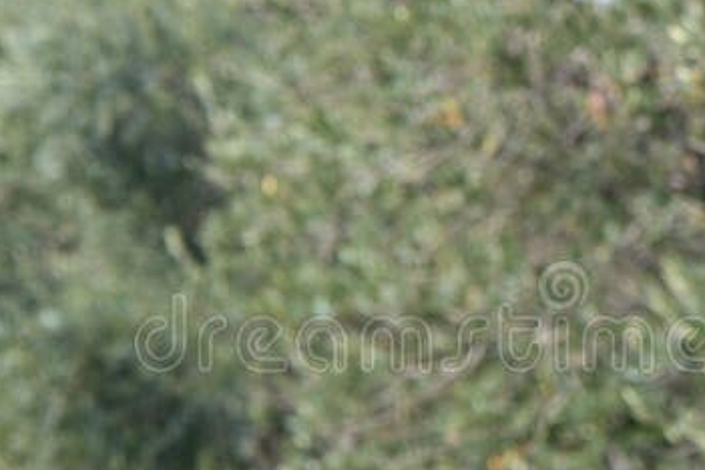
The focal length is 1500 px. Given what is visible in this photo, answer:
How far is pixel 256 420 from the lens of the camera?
8.99 meters

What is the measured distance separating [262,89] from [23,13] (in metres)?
3.09

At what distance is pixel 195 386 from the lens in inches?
372

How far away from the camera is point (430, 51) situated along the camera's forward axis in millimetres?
7063

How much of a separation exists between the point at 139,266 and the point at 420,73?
3188 millimetres

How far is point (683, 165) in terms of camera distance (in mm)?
6757

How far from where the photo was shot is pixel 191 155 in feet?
32.8

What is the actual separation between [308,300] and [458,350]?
1.06 m

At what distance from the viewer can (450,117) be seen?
22.8 feet

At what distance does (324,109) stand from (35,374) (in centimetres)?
311

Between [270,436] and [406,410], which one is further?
[270,436]

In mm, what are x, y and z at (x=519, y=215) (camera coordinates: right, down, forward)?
(783, -90, 7041)

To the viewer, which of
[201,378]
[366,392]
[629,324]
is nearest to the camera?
[629,324]

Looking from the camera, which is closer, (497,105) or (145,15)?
(497,105)

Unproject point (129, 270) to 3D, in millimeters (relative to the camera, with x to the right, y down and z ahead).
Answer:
(-1417, 227, 9676)

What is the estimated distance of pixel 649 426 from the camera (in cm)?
664

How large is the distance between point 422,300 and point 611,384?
1028 mm

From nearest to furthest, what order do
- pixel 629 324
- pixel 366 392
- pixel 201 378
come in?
pixel 629 324
pixel 366 392
pixel 201 378

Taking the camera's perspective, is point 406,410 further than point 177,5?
No

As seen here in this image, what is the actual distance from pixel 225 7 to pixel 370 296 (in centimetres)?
321

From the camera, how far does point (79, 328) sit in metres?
9.51

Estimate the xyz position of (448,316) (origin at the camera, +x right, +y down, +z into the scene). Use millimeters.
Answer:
(445, 375, 6917)

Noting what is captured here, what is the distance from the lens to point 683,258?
269 inches
